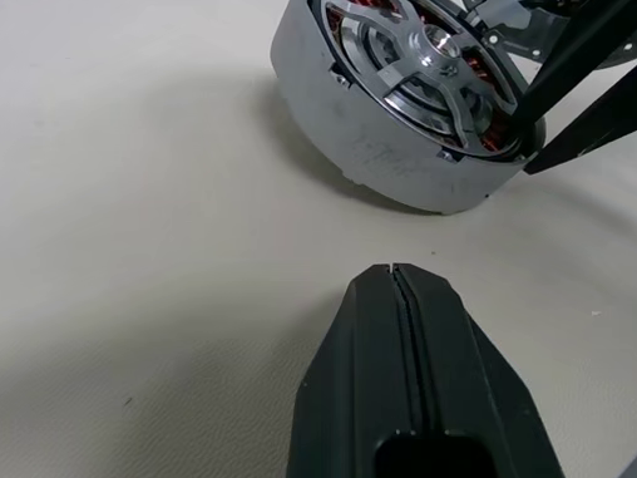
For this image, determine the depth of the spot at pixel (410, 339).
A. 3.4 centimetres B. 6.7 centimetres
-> B.
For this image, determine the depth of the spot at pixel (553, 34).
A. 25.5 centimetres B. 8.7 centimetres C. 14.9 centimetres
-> C.
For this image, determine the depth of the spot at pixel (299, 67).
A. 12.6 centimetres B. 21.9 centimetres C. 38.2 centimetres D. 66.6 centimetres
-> A.
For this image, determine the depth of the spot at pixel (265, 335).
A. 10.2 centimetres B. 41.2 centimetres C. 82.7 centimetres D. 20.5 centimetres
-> A.
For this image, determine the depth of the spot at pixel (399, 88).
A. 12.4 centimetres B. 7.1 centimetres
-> A.
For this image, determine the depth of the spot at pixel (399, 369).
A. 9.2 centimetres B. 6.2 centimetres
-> B.
